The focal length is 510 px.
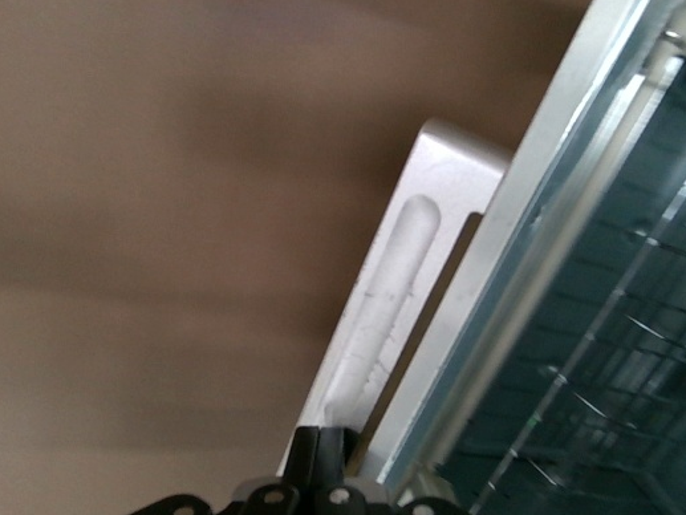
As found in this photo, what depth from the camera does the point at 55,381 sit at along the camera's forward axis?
28.2cm

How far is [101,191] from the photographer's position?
24.1 cm

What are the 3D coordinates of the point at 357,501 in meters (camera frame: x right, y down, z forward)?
(0.003, 0.050, 0.103)

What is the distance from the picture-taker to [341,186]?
0.265 meters

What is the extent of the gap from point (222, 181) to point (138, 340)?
0.103 meters

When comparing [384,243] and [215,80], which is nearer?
[384,243]

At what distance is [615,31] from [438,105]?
138mm

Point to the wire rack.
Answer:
(645,352)

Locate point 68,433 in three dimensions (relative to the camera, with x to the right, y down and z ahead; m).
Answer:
(-0.161, 0.103, 0.300)

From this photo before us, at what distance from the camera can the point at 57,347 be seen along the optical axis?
0.273m

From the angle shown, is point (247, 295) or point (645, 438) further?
point (645, 438)

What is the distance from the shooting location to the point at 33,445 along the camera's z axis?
0.979ft

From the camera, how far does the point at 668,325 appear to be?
29.2cm

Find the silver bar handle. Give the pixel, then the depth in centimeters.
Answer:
[386,297], 18.3 centimeters

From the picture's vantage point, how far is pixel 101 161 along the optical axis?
0.235 metres

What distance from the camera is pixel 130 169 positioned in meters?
0.239

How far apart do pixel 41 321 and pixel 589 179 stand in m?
0.280

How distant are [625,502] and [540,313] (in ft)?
0.585

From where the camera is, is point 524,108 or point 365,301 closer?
point 365,301
